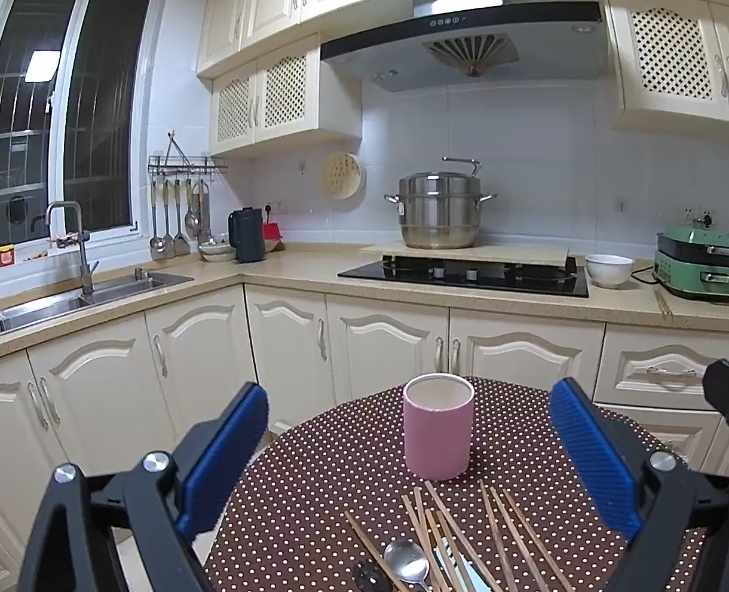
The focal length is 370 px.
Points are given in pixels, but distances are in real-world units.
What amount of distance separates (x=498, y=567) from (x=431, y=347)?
0.750 meters

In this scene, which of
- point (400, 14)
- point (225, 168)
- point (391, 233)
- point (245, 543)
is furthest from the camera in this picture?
point (225, 168)

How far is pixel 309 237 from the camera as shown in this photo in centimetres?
189.2

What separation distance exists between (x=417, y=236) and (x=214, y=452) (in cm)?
113.7

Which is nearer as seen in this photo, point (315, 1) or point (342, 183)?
point (315, 1)

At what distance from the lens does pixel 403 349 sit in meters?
1.047

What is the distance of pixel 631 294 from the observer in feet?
2.606

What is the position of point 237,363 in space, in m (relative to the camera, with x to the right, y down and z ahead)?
(-0.501, 0.264, 1.371)

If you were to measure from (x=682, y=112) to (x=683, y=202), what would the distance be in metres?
0.418

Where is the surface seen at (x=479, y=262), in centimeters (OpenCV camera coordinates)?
(33.6, -9.8, 104.0)

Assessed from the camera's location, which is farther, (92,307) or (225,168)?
(225,168)

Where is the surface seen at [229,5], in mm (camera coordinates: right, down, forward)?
(-736, -1428, 1327)

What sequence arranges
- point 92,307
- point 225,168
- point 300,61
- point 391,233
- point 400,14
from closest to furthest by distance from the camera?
point 92,307
point 400,14
point 300,61
point 391,233
point 225,168

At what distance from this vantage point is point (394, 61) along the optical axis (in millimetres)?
1123

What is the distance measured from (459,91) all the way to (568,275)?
87.1 cm

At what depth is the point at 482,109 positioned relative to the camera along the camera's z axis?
1280 mm

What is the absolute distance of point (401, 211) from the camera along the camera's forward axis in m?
1.193

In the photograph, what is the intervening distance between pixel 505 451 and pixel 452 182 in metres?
0.874

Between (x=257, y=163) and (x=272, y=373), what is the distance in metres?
1.235

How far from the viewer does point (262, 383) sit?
1461mm

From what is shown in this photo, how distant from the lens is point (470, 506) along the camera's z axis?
34.6 cm

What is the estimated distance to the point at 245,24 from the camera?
4.236 ft

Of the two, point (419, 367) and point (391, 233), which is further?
point (391, 233)
